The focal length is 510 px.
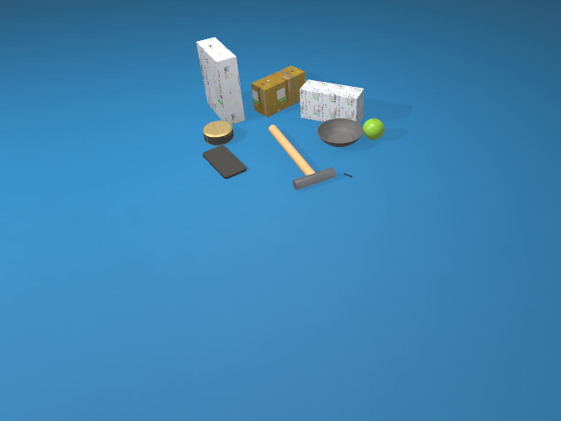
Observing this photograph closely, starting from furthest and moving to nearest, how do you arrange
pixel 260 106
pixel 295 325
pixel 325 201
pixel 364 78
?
1. pixel 364 78
2. pixel 260 106
3. pixel 325 201
4. pixel 295 325

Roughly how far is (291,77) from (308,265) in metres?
0.70

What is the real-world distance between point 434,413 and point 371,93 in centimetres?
108.2

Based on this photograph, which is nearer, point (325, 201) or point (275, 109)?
point (325, 201)

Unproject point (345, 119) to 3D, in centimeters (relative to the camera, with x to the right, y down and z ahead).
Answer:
(18.7, -26.1, 147.7)

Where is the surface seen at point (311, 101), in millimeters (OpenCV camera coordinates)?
(92, -320, 1508)

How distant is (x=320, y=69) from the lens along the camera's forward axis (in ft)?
5.89

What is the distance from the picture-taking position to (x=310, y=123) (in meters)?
1.54

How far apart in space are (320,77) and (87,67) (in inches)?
34.41

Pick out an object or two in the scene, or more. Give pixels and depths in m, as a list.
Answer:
- bowl (340,132): 1.479 m
- phone (224,161): 1.404 m
- can (218,133): 1.464 m
- box (277,90): 1.552 m

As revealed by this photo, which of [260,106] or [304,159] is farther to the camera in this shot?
[260,106]

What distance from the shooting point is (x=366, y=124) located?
1.42 meters

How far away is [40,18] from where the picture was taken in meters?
2.35

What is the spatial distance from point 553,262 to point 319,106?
76.5cm

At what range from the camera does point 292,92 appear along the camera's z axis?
62.89 inches

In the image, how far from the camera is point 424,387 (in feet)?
2.86

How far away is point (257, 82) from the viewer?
1558 mm

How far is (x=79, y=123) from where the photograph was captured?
162.9 cm
